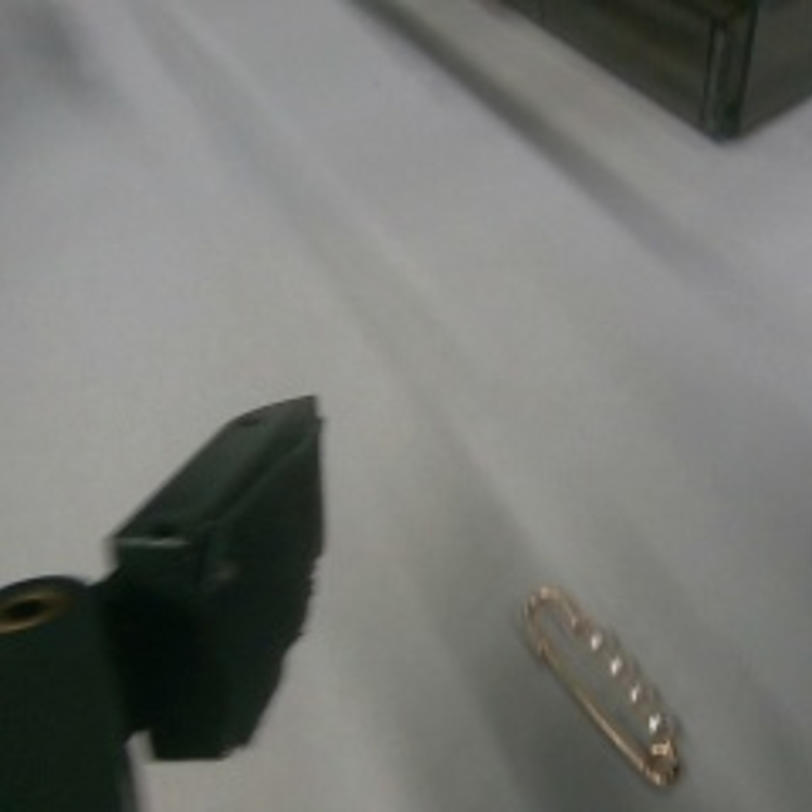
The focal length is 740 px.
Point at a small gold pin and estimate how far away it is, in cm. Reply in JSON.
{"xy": [600, 681], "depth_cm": 13.1}
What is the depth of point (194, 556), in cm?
6.4
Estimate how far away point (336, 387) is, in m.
0.17
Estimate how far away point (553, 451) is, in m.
0.16
